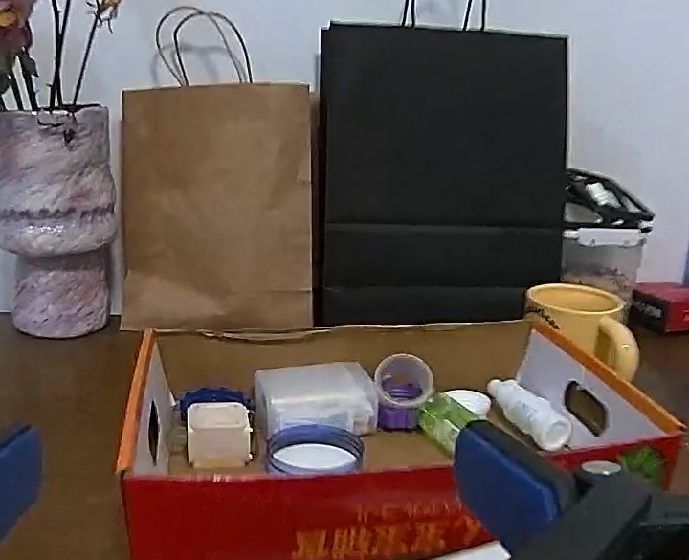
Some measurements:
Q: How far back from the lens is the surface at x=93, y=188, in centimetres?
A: 68.6 centimetres
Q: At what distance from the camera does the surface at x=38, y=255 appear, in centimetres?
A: 67.3 centimetres
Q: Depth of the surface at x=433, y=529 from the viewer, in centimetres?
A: 37.2 centimetres
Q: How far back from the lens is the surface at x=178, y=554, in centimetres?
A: 34.8 centimetres
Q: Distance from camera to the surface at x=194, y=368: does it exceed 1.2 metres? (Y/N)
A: N
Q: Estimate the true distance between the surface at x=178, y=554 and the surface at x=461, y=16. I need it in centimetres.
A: 65.1 centimetres
